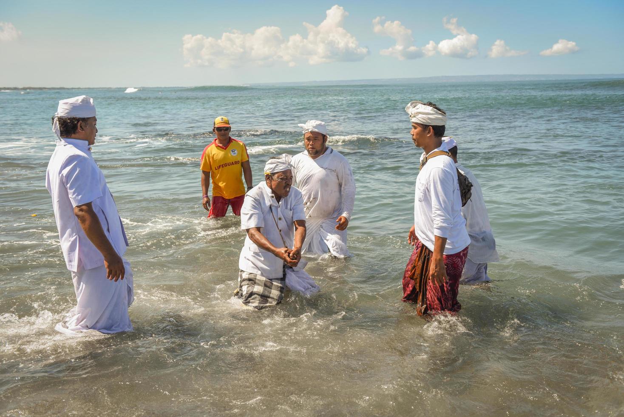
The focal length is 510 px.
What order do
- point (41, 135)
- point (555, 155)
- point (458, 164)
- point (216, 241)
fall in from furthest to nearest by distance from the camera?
point (41, 135) > point (555, 155) > point (216, 241) > point (458, 164)

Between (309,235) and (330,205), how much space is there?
471 millimetres

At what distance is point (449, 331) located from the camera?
4473 millimetres

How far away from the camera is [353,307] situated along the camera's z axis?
17.2ft

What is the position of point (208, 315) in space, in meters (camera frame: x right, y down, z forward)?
(-0.99, 1.03, 4.93)

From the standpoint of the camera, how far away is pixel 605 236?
740 cm

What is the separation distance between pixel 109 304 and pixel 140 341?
490 millimetres

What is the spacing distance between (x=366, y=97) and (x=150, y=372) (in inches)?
2395

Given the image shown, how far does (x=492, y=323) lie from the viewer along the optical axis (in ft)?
15.6

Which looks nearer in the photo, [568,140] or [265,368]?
[265,368]

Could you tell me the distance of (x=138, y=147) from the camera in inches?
754

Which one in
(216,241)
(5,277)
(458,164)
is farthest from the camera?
(216,241)

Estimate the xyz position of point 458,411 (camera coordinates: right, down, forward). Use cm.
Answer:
(97, 134, 337)

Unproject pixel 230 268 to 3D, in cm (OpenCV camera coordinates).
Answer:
(-104, 76, 654)

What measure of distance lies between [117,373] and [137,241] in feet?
13.7

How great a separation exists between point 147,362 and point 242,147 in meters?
4.42

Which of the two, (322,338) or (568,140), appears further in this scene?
(568,140)

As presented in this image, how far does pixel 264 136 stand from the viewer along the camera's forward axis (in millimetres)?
22281

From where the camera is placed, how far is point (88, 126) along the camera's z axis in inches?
147

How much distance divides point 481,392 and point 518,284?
253cm

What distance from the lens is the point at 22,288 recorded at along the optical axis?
5.64 metres

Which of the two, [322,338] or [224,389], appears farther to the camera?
[322,338]

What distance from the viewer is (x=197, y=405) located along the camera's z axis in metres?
3.42
